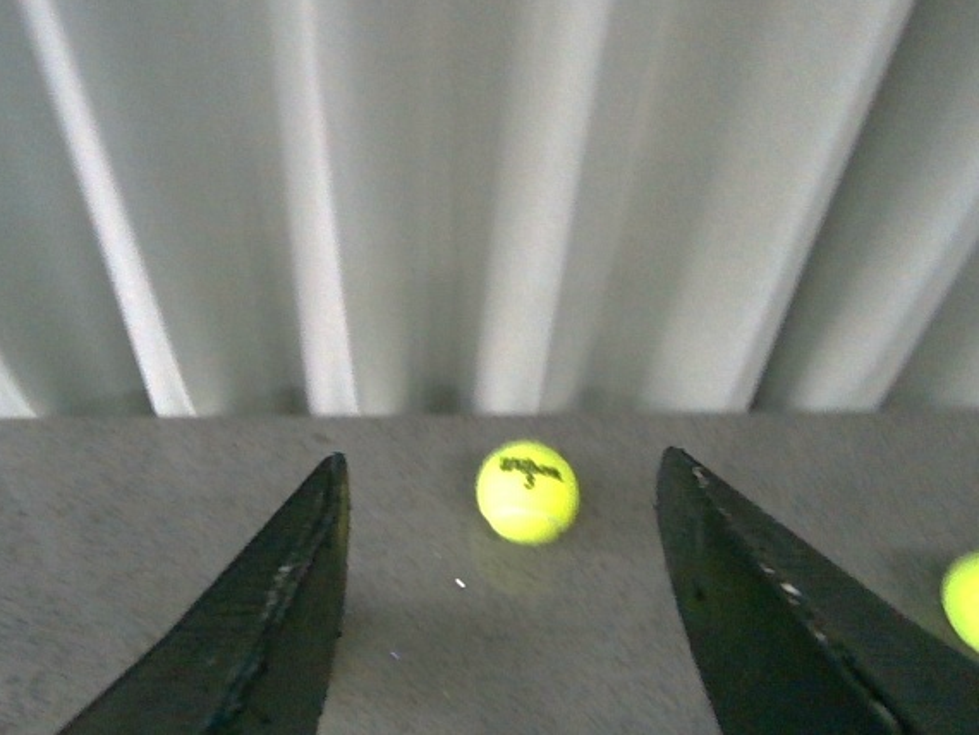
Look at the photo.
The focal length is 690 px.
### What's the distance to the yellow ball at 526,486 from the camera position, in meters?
0.457 meters

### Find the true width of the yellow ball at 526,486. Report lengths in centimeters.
6.9 centimeters

